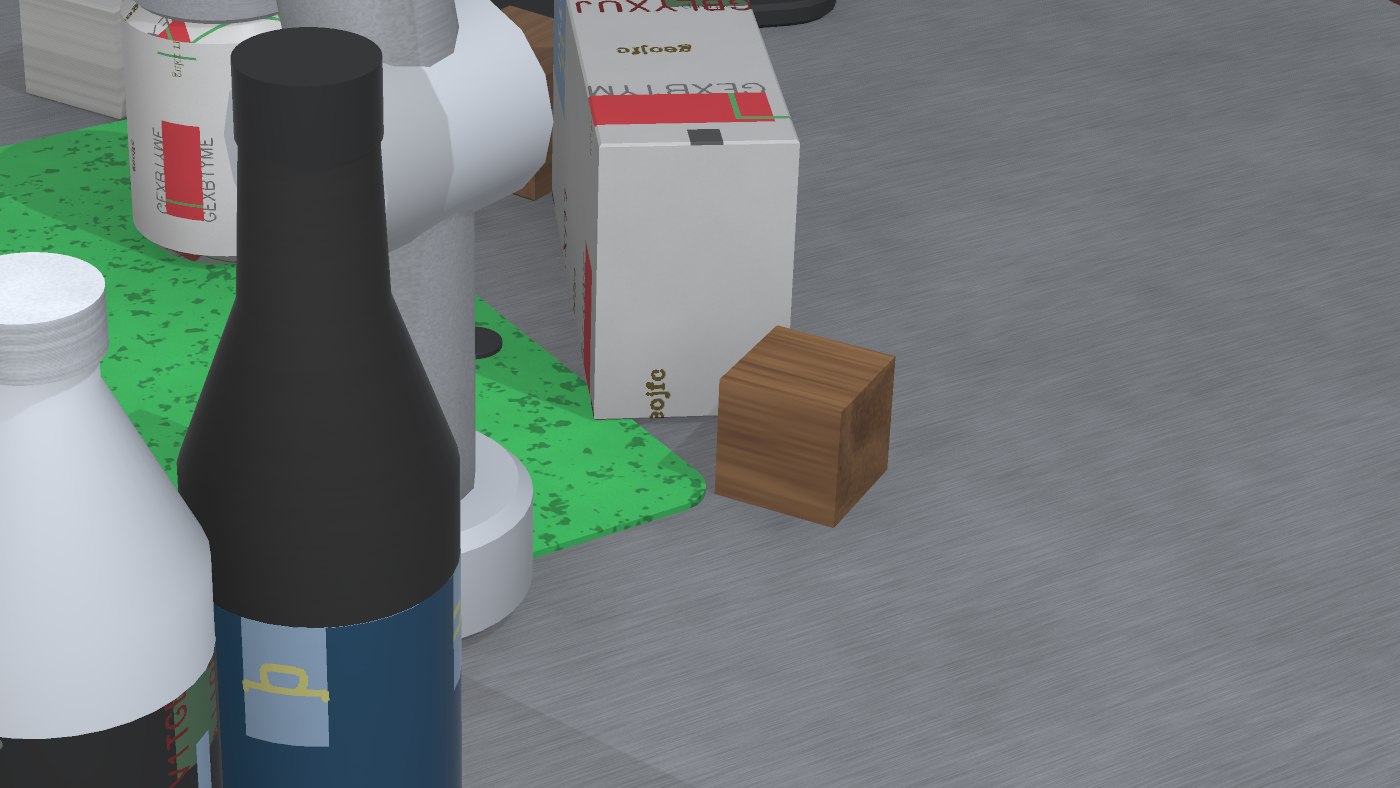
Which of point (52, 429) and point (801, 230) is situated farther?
point (801, 230)

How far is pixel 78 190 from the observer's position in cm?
108.6

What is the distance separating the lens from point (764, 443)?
0.909m

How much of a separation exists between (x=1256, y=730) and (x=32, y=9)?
1.811 feet

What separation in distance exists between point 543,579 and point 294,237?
0.903 ft

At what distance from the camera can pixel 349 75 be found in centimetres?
61.1

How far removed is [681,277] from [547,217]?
15.9 cm

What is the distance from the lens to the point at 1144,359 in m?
1.008

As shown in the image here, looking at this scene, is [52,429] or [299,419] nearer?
[52,429]

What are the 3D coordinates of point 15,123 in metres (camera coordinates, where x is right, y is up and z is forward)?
(-0.250, 0.099, 1.139)

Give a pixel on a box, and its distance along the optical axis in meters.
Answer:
(670, 196), 0.922 meters

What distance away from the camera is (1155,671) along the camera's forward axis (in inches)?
33.51

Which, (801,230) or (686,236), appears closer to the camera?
(686,236)

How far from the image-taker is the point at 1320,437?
0.968 meters

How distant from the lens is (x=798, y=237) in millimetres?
1078

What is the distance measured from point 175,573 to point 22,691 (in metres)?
0.037

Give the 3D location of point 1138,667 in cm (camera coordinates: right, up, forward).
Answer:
(12.0, -7.5, 85.3)

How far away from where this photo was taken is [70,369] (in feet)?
1.924
